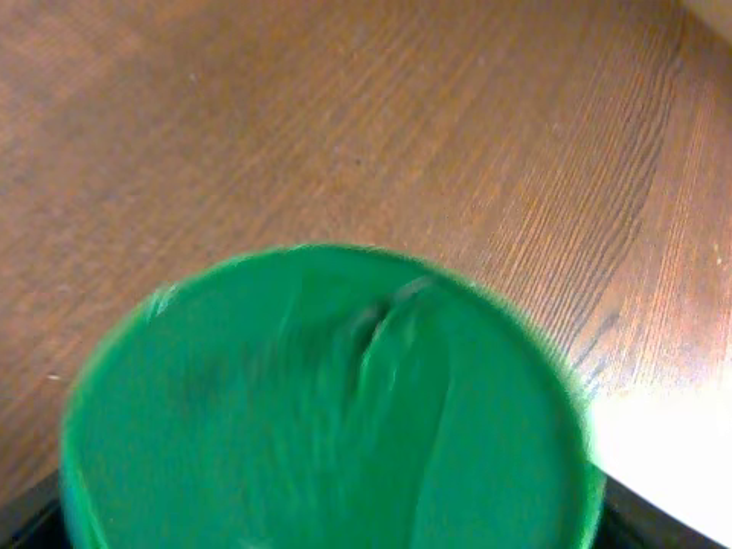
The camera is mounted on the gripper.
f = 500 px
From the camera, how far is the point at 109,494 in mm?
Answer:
That's 67mm.
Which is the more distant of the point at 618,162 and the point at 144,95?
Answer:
I think the point at 618,162.
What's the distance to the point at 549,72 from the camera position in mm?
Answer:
Roughly 352mm from the viewpoint.
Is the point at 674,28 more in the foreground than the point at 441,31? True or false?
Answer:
false
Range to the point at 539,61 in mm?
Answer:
352mm or so.
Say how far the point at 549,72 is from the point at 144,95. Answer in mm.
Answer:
My estimate is 272mm.
